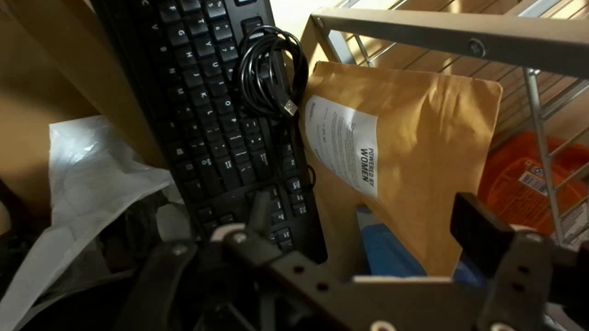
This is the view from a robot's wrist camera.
**Question:** Can you see whether the keyboard at (197,91) or pixel (91,224) is farther from the camera?
**Answer:** Pixel (91,224)

**Question:** Estimate the camera's range to pixel (466,318).
**Answer:** 82 mm

**Question:** Pixel (429,128) vs pixel (4,167): is the first one farther from the camera? (yes/no)
**Answer:** No

**Question:** Please give distance of the keyboard at (197,91) from pixel (206,99).
**Answer:** 11 mm

**Question:** depth from camera for pixel (17,96)
**Answer:** 526 mm

**Question:** depth from camera for pixel (206,99)
**Answer:** 327 mm

**Question:** How far is pixel (429,128) located from pixel (4,167)?
**Answer:** 674 mm

**Question:** Give the depth of pixel (543,243) relative to the camera.
**Answer:** 112 mm

